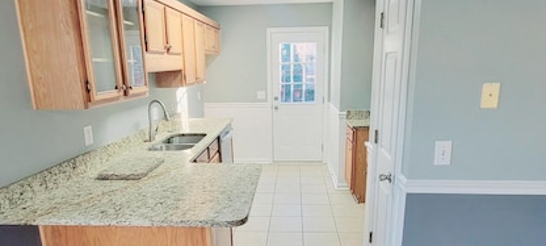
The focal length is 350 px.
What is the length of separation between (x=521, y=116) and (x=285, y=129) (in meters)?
3.79

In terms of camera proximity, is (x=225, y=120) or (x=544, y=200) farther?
(x=225, y=120)

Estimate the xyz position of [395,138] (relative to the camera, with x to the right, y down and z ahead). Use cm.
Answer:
(60, 8, 172)

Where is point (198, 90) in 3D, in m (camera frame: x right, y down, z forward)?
(-1.05, -0.45, 4.94)

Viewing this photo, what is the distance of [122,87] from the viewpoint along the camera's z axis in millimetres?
2041

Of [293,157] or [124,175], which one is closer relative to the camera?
[124,175]

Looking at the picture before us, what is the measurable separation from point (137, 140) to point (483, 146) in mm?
2422

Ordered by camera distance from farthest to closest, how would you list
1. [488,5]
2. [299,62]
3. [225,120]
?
[299,62] > [225,120] > [488,5]

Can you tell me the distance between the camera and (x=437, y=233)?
5.52 feet

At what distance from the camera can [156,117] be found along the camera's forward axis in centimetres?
344

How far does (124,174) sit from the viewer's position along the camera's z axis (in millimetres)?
1939

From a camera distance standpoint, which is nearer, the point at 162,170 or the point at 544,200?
the point at 544,200

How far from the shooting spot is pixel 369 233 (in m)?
2.37

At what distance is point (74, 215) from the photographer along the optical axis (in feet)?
4.66

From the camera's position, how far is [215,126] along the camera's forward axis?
3688 mm

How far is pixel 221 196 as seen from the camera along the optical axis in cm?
160

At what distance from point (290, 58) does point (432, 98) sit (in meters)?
3.62

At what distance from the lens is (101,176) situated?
1.92 metres

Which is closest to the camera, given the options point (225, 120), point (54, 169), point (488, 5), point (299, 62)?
point (488, 5)

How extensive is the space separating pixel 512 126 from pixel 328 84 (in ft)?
11.5

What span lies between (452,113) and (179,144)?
2294mm

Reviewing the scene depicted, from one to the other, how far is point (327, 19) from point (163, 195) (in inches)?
154

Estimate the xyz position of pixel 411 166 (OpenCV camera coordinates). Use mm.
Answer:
(644, 206, 1611)
